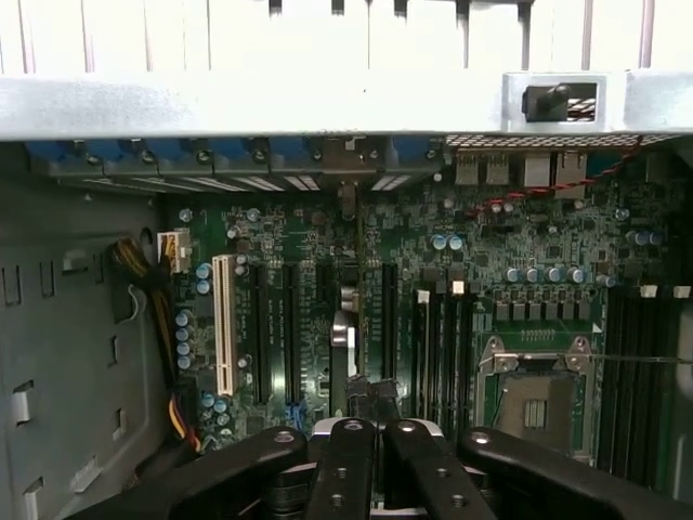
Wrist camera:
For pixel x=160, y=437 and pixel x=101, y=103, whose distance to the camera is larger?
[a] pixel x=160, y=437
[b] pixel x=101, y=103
a
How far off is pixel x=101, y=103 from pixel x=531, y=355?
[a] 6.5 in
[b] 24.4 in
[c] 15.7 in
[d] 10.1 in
d
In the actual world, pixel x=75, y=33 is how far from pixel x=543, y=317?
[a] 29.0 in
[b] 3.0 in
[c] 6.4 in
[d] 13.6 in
d
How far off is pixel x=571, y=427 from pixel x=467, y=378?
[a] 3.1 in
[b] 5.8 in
a
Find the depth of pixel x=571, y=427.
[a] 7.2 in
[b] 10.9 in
b
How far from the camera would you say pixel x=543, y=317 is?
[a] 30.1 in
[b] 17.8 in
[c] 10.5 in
c
